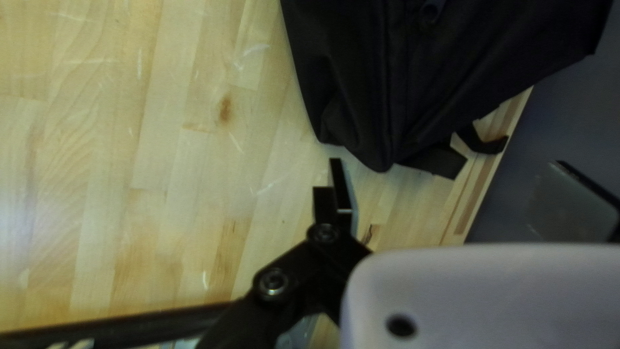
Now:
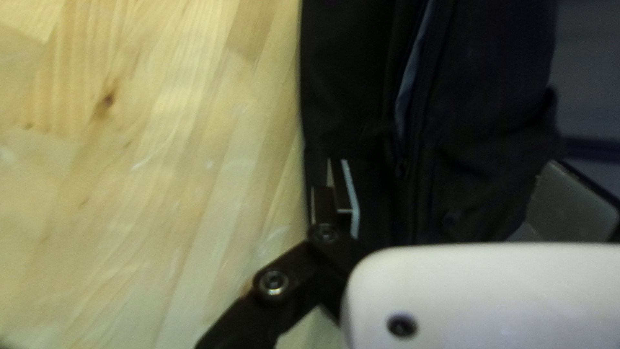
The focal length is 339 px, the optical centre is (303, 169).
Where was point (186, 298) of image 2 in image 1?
[158, 103]
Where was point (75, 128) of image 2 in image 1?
out of view
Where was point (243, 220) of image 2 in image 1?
[210, 31]
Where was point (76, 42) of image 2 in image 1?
out of view
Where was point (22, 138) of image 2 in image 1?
out of view
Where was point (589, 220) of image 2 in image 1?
on the gripper
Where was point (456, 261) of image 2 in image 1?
on the gripper
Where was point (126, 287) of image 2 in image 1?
[92, 81]
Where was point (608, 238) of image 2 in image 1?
on the gripper
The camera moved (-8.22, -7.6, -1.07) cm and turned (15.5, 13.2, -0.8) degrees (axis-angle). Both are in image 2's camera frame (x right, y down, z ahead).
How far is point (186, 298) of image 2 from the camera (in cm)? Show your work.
Same point in image 1: (158, 103)
Lens distortion: small
Corrected for the turn = (158, 103) rotated by (-15.5, -13.2, 0.8) degrees = (58, 190)
Shift in x = 58 - 186 = -128 px
Pixels from centre = 58 - 303 = -245 px
Depth = (focal length · move right - pixels from centre · move ahead) / shift = (339 · (-8.22) - (-245) · (-1.07)) / (-128) = (-2786.58 - 262.15) / (-128) = -3048.73 / (-128) = 23.8 cm
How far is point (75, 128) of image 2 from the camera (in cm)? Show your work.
Same point in image 1: out of view, so can't triangulate
Estimated depth ≈ 17.9 cm
